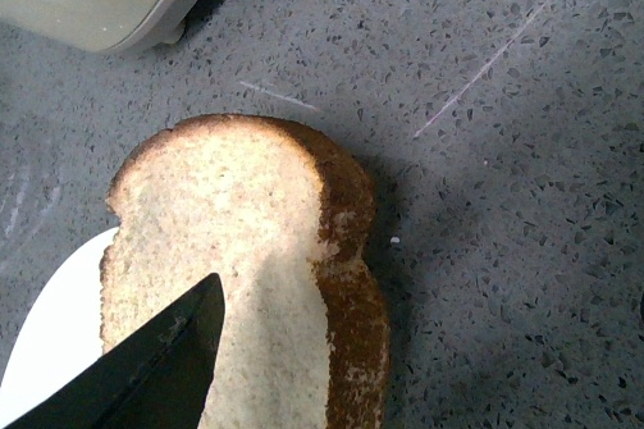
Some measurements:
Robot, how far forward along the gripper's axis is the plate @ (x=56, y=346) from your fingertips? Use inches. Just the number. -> 2.4
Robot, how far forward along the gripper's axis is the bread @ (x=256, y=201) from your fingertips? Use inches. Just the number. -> 1.0
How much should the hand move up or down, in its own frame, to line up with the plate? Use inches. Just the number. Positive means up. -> -3.5
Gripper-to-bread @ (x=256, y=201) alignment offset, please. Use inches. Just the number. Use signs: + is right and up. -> [-1.5, 0.1]
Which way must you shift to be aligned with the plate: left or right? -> left
